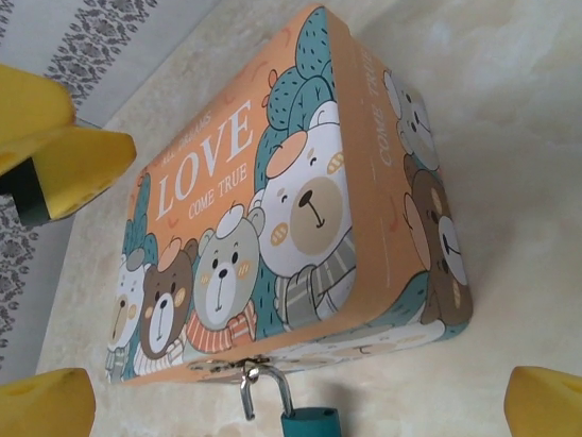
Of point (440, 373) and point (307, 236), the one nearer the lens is point (307, 236).
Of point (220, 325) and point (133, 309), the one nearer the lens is point (220, 325).
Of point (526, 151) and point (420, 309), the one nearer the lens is point (420, 309).
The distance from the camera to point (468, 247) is 16.5 centimetres.
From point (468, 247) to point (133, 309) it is 16.4 centimetres.
